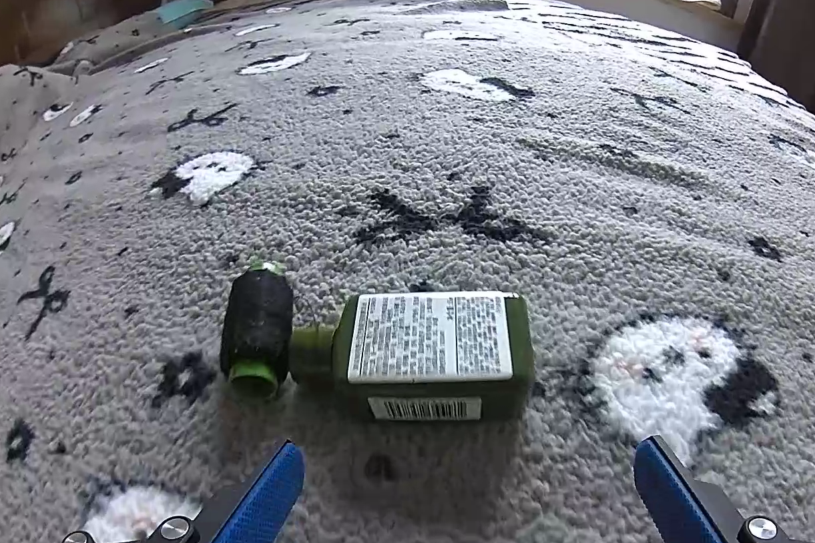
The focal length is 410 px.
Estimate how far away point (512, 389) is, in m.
0.125
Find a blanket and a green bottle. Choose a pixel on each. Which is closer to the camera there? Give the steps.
Blanket: at (723, 284), depth ≈ 18.7 cm
Green bottle: at (419, 356), depth ≈ 12.7 cm
Depths: 12.7 < 18.7
Closer to the camera: green bottle
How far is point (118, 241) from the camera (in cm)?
19.6
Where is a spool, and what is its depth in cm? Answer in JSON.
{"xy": [256, 332], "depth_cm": 13.2}
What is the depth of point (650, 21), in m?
0.986
